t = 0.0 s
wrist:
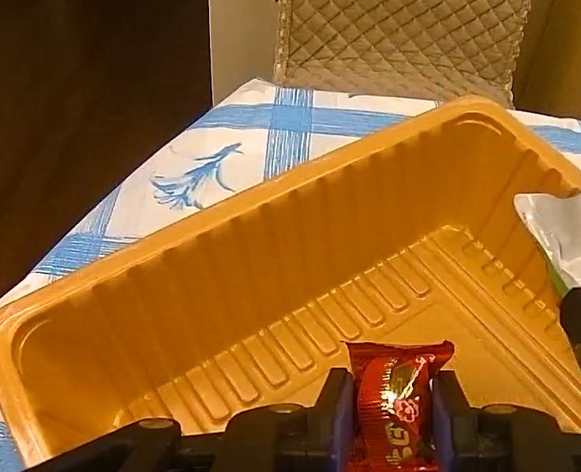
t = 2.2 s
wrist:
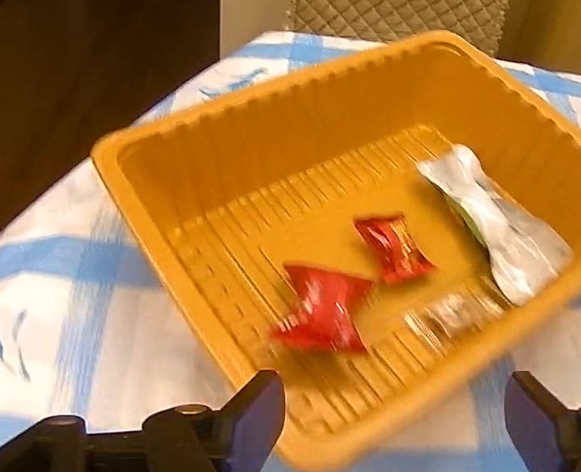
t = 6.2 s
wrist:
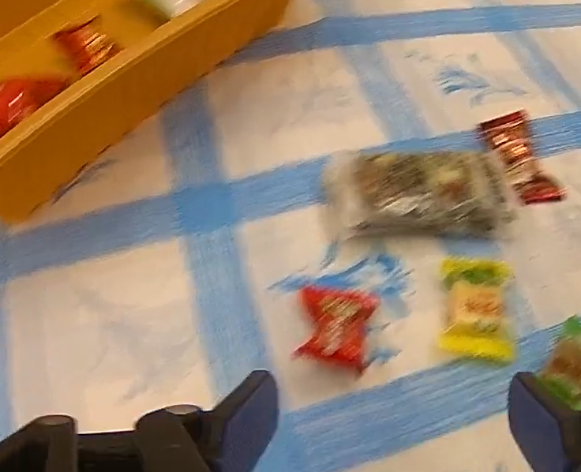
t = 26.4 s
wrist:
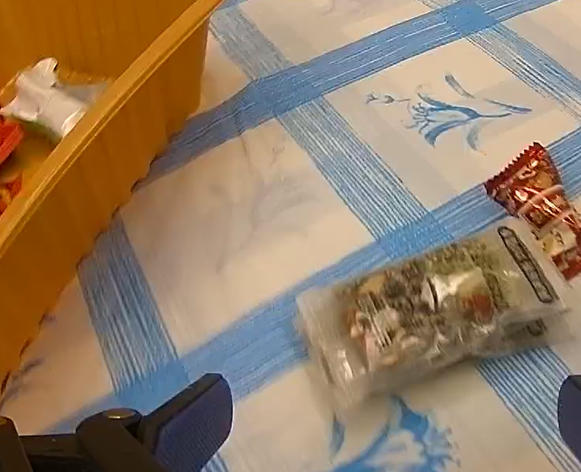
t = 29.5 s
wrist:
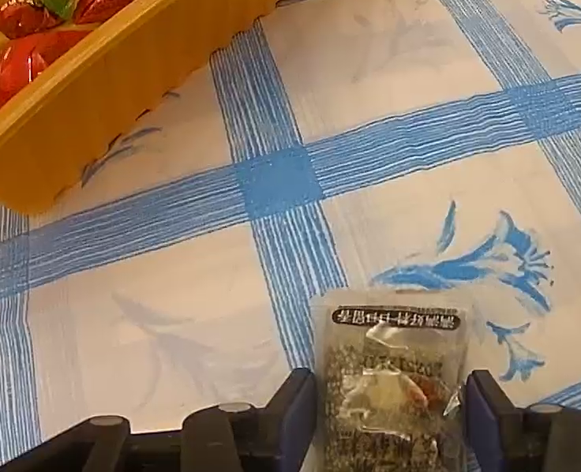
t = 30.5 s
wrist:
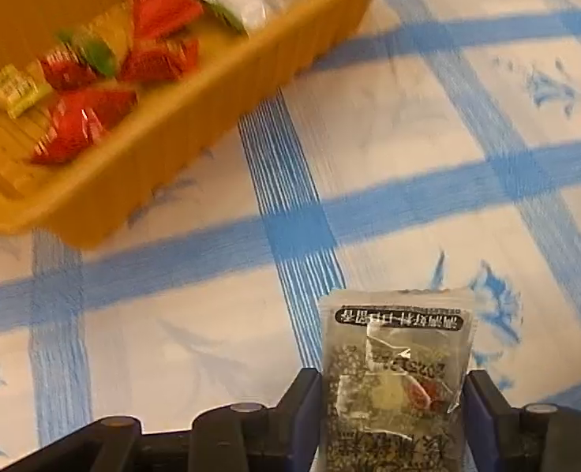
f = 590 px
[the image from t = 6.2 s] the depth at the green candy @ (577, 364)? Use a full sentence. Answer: The camera sees the green candy @ (577, 364) at a depth of 21.0 cm.
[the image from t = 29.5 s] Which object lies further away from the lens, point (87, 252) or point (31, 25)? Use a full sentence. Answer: When point (87, 252) and point (31, 25) are compared by camera distance, the farther is point (31, 25).
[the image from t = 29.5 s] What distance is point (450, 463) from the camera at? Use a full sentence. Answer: The distance between the camera and point (450, 463) comes out to 13.6 cm.
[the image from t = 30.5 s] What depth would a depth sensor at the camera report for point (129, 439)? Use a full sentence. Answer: Seen from the camera, point (129, 439) lies at a depth of 9.1 cm.
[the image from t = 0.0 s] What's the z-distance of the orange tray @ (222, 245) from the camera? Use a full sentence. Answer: Seen from the camera, the orange tray @ (222, 245) lies at a depth of 24.4 cm.
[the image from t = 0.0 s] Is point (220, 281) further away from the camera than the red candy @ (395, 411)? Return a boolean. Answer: True
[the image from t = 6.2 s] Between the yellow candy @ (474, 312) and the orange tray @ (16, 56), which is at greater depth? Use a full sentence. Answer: Comparing the yellow candy @ (474, 312) with the orange tray @ (16, 56), the object at greater depth is the orange tray.
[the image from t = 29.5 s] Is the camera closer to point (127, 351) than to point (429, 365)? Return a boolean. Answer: False
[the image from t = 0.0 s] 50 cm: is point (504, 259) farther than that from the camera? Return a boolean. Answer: False
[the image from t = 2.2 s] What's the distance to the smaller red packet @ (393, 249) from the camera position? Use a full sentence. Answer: The depth at the smaller red packet @ (393, 249) is 33.5 cm.
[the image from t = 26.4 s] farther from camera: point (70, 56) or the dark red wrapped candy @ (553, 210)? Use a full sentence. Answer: Comparing how far point (70, 56) and the dark red wrapped candy @ (553, 210) are from the camera, the farther is point (70, 56).
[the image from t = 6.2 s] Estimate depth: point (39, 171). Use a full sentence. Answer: The distance between the camera and point (39, 171) comes out to 25.5 cm.
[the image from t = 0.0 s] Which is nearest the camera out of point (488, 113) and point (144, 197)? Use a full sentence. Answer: Of point (144, 197) and point (488, 113), the one nearer the lens is point (488, 113).
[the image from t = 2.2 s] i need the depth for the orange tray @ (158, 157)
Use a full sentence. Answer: The orange tray @ (158, 157) has a depth from the camera of 33.0 cm.
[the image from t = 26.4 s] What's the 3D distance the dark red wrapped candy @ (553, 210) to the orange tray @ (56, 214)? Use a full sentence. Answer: The distance of the dark red wrapped candy @ (553, 210) from the orange tray @ (56, 214) is about 18.3 cm.
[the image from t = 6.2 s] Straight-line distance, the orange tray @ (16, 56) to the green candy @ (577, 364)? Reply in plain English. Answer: Straight-line distance, the orange tray @ (16, 56) to the green candy @ (577, 364): 37.4 cm.
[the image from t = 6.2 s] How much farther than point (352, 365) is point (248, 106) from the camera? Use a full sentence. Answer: The extra depth of point (248, 106) over point (352, 365) is 10.1 cm.
